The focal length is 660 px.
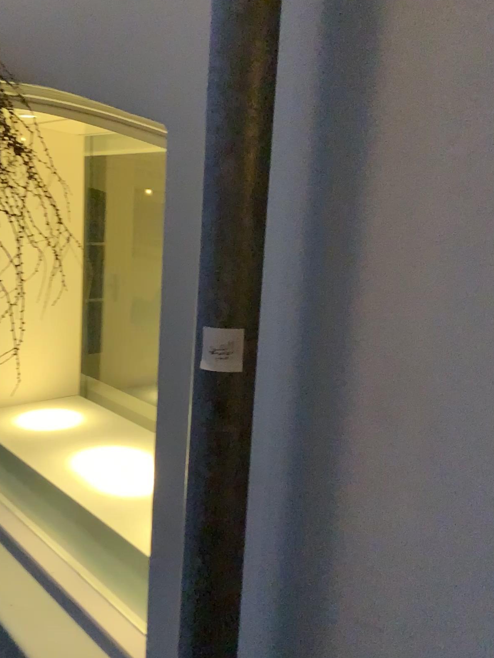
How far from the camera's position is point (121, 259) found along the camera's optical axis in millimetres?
2616

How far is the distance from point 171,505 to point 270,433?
0.28 m

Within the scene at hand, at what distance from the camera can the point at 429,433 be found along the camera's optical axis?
72cm

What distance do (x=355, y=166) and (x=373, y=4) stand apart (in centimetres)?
18

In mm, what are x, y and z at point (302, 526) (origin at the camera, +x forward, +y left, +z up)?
(870, -71, -256)

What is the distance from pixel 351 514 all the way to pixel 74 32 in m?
1.02

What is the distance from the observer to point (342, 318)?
0.80 meters

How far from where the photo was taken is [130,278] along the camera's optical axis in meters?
2.54

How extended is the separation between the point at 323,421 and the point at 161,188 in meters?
0.46

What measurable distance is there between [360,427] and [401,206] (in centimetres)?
26

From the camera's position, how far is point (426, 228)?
2.30 ft

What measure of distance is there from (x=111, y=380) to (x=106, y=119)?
1425 millimetres

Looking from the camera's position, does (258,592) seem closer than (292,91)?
No

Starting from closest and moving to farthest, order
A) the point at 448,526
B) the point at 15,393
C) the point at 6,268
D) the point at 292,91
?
the point at 448,526 → the point at 292,91 → the point at 6,268 → the point at 15,393

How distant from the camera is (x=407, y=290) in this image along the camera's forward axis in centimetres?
72

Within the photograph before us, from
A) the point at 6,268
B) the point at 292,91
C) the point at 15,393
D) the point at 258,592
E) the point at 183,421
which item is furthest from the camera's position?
the point at 15,393

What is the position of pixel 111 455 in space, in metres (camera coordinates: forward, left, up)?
(2.08, 0.42, -0.40)

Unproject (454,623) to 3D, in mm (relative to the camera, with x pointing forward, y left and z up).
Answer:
(712, -216, -307)

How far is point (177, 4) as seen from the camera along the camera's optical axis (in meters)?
0.98

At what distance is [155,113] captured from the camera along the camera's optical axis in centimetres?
107

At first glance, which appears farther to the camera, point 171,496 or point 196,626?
point 171,496

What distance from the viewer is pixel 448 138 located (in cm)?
67
